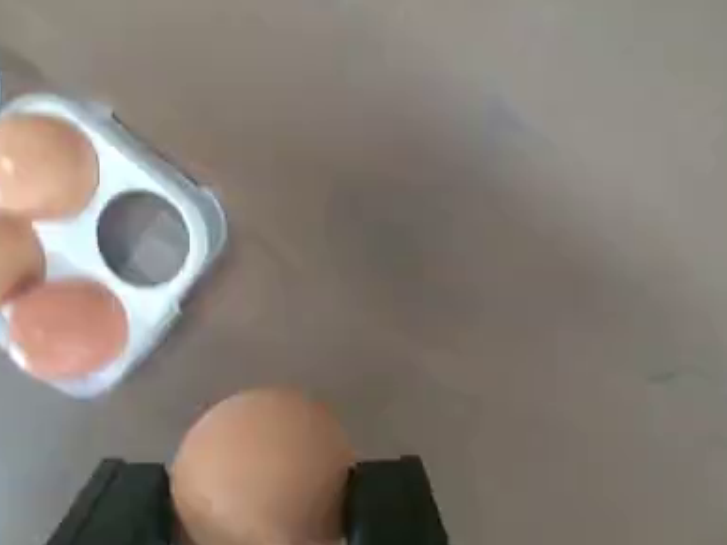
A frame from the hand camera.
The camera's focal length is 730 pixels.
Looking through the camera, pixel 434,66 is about 11.3 in away.
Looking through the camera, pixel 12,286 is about 11.1 in away.
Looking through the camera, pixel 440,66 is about 11.3 in away.
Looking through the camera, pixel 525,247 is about 11.8 in away.
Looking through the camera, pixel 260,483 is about 4.9 in away.
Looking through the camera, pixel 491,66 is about 11.2 in away.
